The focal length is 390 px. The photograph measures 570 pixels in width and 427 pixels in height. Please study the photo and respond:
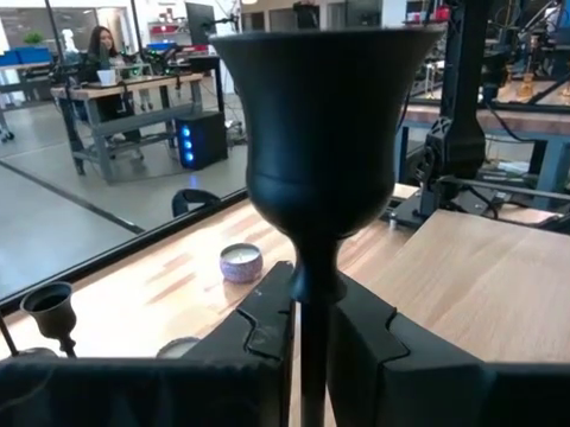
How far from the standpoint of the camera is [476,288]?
0.288 m

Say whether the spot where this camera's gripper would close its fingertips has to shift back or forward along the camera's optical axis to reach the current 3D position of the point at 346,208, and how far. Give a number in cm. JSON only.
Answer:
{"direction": "back", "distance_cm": 4.0}

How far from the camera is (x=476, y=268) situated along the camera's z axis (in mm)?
313

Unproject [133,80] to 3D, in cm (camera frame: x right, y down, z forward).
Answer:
(-140.1, -123.3, 347.2)

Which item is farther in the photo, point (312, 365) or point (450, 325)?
point (450, 325)

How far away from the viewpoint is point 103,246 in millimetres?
2523

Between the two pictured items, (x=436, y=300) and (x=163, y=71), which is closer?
(x=436, y=300)

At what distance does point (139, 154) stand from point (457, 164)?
413.7 cm

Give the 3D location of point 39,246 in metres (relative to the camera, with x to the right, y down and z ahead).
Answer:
(-1.684, 0.224, 2.530)

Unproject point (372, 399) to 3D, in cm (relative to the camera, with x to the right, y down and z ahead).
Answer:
(1.4, 3.0, 6.1)

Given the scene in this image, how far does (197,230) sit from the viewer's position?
28.30 inches

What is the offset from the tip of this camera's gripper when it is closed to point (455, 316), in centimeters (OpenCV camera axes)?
(10.9, 4.8, 15.0)

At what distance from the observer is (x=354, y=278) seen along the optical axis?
56.6cm

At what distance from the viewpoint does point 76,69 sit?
3.447 metres

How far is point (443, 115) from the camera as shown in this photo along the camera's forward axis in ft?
2.035

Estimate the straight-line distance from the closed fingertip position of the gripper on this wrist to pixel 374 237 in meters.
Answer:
0.587

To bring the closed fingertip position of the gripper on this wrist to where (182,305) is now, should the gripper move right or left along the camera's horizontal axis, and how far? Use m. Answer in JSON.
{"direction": "left", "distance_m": 0.145}

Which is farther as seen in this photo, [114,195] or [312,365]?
[114,195]

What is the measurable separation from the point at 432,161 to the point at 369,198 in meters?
0.615

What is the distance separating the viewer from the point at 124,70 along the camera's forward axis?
3491 millimetres

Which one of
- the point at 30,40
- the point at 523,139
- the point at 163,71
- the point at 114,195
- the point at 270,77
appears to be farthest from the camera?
the point at 30,40

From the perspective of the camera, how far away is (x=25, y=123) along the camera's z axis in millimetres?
5208

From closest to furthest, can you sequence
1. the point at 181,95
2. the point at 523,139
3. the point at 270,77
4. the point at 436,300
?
1. the point at 270,77
2. the point at 436,300
3. the point at 523,139
4. the point at 181,95

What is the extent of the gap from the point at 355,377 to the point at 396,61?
0.055 m

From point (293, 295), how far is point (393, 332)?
0.87 inches
